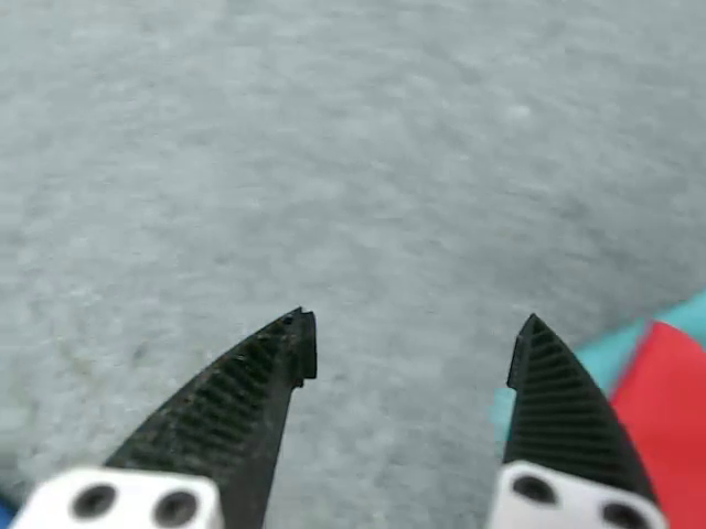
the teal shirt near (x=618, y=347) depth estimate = 9 in
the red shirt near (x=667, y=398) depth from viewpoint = 8 in
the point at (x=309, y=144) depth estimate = 10 in
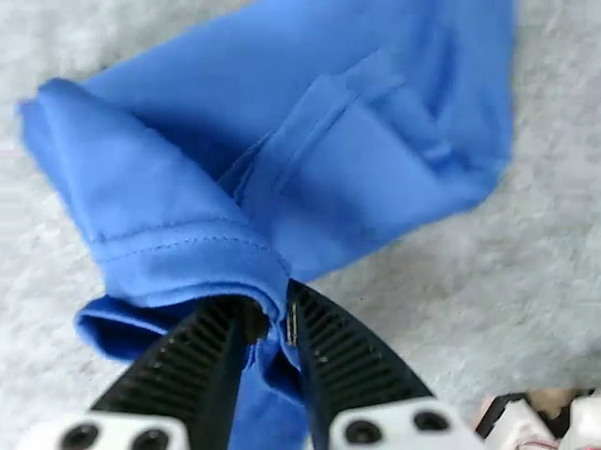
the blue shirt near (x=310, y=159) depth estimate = 8 in
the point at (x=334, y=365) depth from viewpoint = 4 in
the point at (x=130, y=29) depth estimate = 8 in
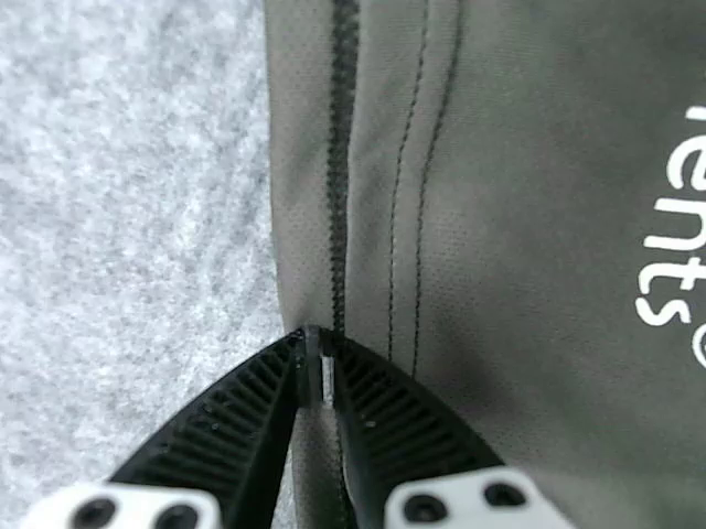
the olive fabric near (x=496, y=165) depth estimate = 4 in
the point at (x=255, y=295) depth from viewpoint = 5 in
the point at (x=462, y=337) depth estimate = 5 in
